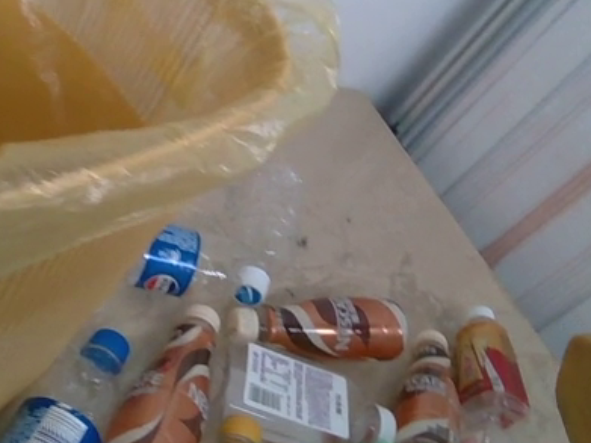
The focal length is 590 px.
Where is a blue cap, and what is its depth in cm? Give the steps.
Pixel: (106, 350)
Edge pixels: (91, 337), (126, 361)
Apparent size = √((126 − 91)² + (361 − 337)²) = 42 px
True size ≈ 3.0 cm
Distance = focal length × true size ÷ apparent size = 590 × 3.0 ÷ 42 = 42.1 cm
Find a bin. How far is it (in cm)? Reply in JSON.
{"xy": [29, 11], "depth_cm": 36.1}
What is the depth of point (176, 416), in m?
0.38
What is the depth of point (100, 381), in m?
0.39
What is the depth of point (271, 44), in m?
0.26
